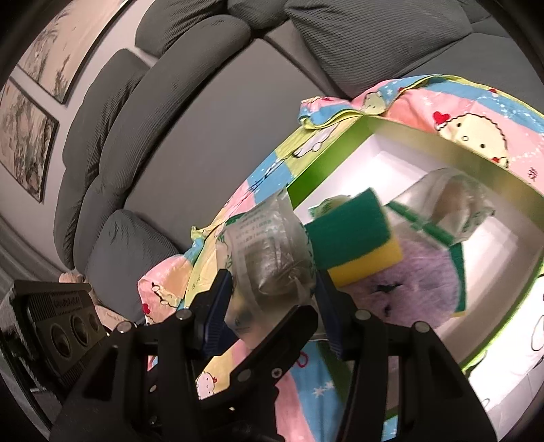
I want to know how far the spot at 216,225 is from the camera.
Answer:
64.2 cm
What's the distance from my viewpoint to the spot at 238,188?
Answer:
63.6 cm
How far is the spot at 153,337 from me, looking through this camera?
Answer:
6.4 cm
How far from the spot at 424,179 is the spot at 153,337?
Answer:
19.4 cm
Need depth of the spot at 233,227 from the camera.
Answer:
12.8 cm
